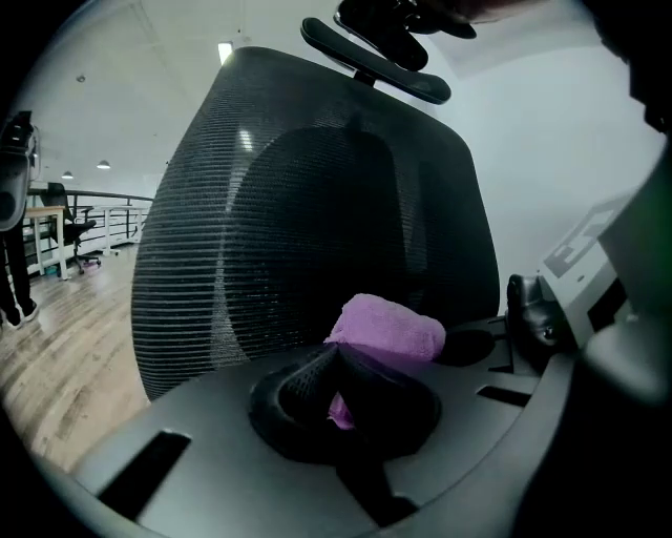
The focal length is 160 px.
### Of the spot at 317,161 and the spot at 245,211, is the latter farther from the camera? Return a boolean.
false

### How much depth separates the cloth seen at 389,328 from the spot at 454,166 in millimeters?
95

### Judging from the image, how far is the cloth seen at 389,328 from the spot at 412,141 in millimeters?
252

### Find the real distance, not the image one, between the spot at 312,373 and the spot at 454,166. In millimeters, please.
343

